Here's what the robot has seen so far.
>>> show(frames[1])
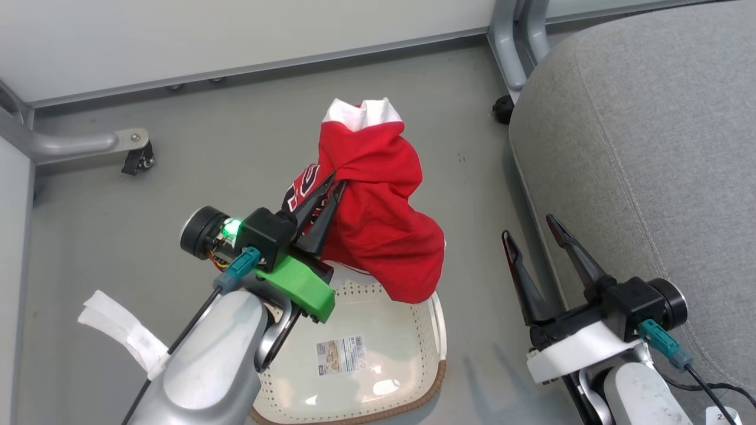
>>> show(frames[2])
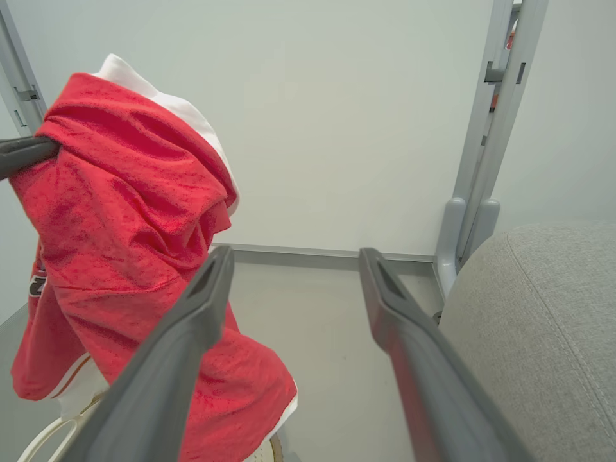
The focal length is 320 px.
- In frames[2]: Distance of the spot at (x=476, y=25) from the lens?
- roughly 512 mm
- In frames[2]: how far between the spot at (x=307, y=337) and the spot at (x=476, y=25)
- roughly 629 mm
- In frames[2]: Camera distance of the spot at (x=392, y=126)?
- roughly 608 mm
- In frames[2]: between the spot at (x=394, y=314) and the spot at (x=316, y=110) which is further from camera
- the spot at (x=316, y=110)
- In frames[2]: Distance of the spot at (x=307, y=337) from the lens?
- roughly 646 mm
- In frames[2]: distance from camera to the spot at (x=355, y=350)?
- roughly 621 mm
